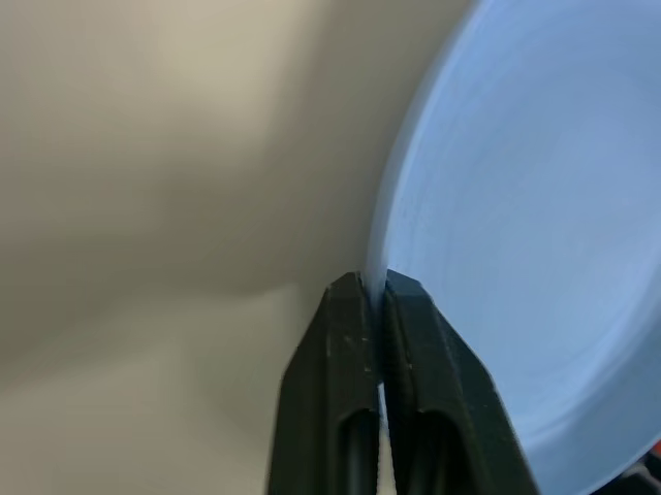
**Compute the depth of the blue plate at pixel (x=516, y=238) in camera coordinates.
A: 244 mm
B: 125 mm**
B

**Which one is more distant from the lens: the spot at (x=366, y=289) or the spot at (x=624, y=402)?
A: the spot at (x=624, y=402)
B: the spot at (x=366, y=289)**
A

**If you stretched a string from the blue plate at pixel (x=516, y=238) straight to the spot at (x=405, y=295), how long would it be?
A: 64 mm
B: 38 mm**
A

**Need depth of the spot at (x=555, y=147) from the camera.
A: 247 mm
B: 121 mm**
B

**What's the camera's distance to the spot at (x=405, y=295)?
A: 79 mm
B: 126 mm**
A

